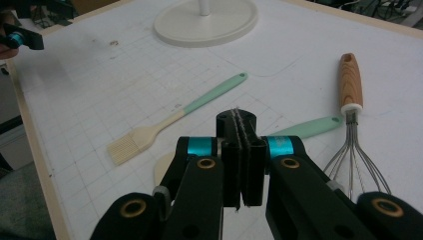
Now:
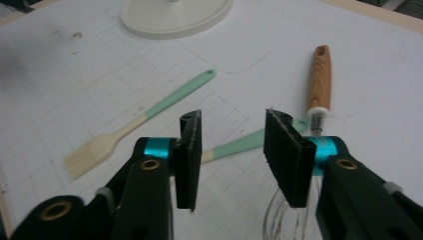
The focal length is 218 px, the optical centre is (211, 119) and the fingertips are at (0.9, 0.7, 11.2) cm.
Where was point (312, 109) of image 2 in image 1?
[346, 106]
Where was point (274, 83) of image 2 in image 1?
[304, 85]
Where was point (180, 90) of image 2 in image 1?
[215, 90]
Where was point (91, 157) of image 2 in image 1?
[132, 147]
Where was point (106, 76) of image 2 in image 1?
[143, 77]
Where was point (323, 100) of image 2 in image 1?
[356, 98]
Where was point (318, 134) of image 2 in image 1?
[355, 127]
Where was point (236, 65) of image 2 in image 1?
[266, 70]
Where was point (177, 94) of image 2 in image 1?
[212, 93]
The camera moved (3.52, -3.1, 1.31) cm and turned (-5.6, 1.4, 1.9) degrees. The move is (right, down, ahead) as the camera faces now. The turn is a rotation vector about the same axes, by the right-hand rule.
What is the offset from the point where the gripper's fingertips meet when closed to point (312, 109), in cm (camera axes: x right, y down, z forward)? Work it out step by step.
In image 1: (346, 106)
Lens distortion: small
Corrected for the turn = (346, 106) rotated by (5.6, -1.4, -1.9) degrees = (339, 80)
Parallax in y = 80 − 109 = -29 px
Pixels from centre = 80 − 119 = -39 px
Depth = (focal length × move down − pixels from centre × move ahead) / parallax = (218 × (-3.1) − (-39) × 1.31) / (-29) = (-675.8 − (-51.09)) / (-29) = -624.71 / (-29) = 21.5 cm
Right of the camera = (x − centre x) × depth / focal length = (312 − 211) × 21.5 / 218 = 10.0 cm
Down from the camera = (y − centre y) × depth / focal length = (109 − 119) × 21.5 / 218 = -1.0 cm
Offset = (right, down, depth) − fingertips = (10.0, -1.0, 21.5) − (0.9, 0.7, 11.2) = (9.1, -1.7, 10.3) cm
Would the fingertips close on that exact spot? no
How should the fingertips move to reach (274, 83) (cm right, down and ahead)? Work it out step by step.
In image 1: (304, 85)
Lens distortion: small
Corrected for the turn = (304, 85) rotated by (5.6, -1.4, -1.9) degrees = (298, 60)
Parallax in x = 298 − 274 = 24 px
Pixels from centre = 298 − 211 = 87 px
Depth = (focal length × move right − pixels from centre × move ahead) / parallax = (218 × 3.52 − 87 × 1.31) / 24 = (767.36 − 113.97) / 24 = 653.39 / 24 = 27.2 cm
Right of the camera = (x − centre x) × depth / focal length = (274 − 211) × 27.2 / 218 = 7.9 cm
Down from the camera = (y − centre y) × depth / focal length = (83 − 119) × 27.2 / 218 = -4.5 cm
Offset = (right, down, depth) − fingertips = (7.9, -4.5, 27.2) − (0.9, 0.7, 11.2) = (7.0, -5.2, 16.0) cm
Would the fingertips close on that exact spot? no
